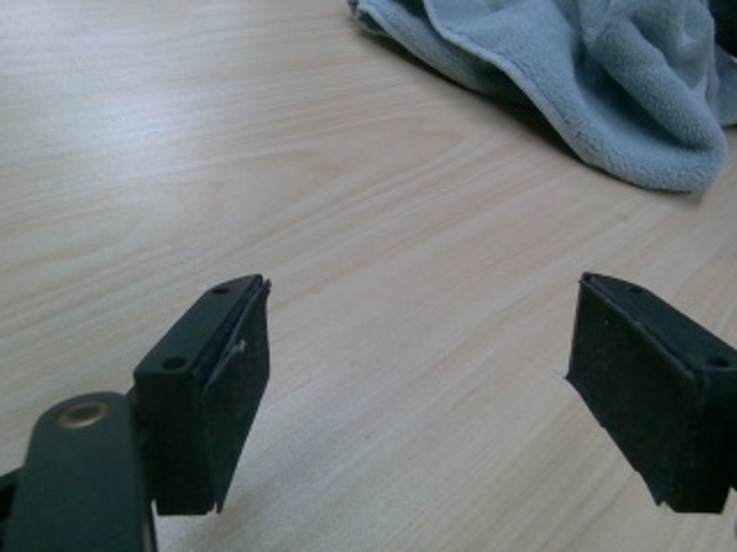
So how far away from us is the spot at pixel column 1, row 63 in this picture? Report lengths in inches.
8.6 inches
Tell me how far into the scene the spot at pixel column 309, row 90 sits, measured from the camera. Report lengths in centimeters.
26.6 centimeters
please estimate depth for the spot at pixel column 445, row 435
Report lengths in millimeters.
157 millimeters
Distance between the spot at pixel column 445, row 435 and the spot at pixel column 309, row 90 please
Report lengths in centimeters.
19.2 centimeters
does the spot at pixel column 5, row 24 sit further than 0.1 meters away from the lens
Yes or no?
yes
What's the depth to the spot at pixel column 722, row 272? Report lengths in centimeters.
25.6 centimeters
